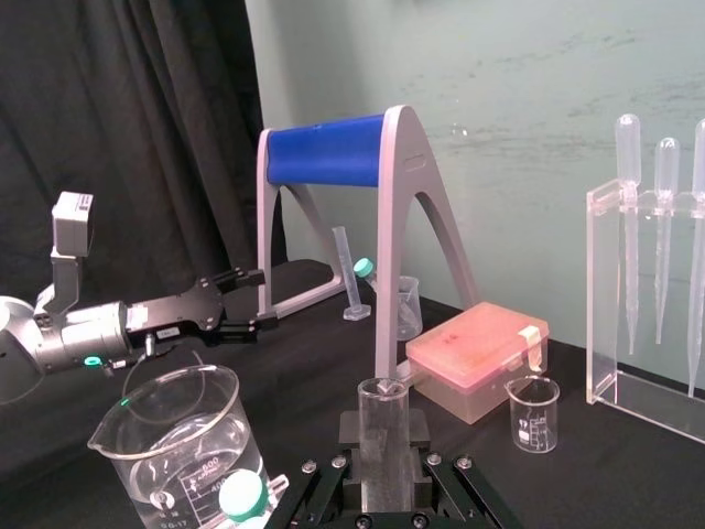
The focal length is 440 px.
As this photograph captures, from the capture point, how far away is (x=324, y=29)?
1.041m

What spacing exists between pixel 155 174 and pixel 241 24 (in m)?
0.448

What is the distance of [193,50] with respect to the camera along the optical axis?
899 mm

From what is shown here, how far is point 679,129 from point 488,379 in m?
0.430

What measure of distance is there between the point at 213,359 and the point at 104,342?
195 millimetres

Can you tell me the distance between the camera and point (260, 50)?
4.355 ft

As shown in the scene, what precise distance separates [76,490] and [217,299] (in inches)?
8.73

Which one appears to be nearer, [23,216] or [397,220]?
[397,220]

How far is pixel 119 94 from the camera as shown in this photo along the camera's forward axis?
1057mm

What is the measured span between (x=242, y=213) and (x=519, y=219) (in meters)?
0.599

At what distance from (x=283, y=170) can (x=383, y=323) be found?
0.271 metres

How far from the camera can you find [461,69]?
77.3 cm

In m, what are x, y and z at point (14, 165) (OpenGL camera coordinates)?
(-0.837, 0.259, -1.052)

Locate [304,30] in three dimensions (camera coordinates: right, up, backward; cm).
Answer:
(-13.4, 61.9, -110.5)

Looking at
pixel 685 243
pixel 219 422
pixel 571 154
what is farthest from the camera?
pixel 571 154

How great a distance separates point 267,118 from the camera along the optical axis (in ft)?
4.780

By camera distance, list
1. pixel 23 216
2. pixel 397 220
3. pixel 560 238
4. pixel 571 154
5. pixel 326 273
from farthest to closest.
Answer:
pixel 23 216, pixel 326 273, pixel 560 238, pixel 571 154, pixel 397 220

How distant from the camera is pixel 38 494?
16.41 inches

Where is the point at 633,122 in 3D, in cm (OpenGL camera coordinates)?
(19.0, 10.2, -29.5)

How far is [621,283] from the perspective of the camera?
0.369m

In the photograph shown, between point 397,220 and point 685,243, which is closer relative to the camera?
point 397,220

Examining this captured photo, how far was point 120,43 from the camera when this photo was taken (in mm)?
1012
